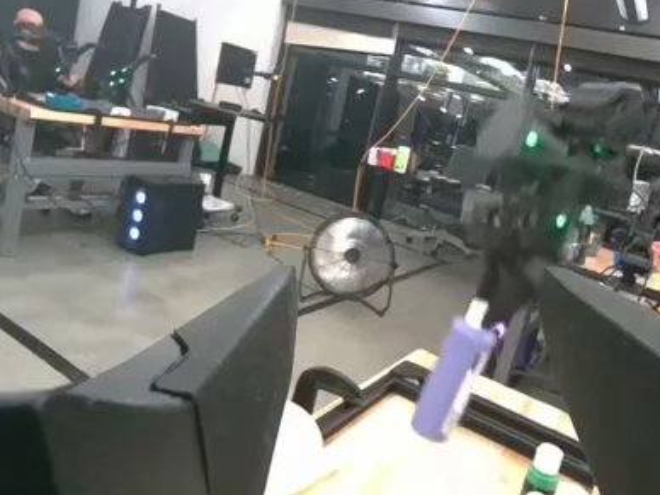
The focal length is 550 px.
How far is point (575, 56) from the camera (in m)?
4.81
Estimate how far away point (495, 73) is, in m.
5.08
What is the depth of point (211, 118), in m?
4.31
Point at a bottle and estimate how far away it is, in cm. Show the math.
Position in the image: (470, 342)
Endpoints: (437, 360), (474, 378)
Size in pixels = √((474 − 437)² + (378 − 360)²) = 41 px
Physical size ≈ 4.2 cm
Distance = focal length × physical size ÷ size in pixels = 550 × 4.2 ÷ 41 = 56.3 cm
